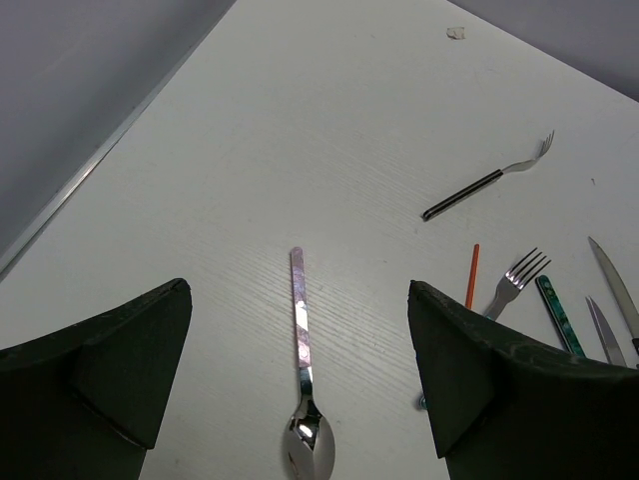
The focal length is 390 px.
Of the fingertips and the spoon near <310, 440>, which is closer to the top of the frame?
The fingertips.
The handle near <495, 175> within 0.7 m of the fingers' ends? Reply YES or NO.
YES.
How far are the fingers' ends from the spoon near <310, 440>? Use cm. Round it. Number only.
22
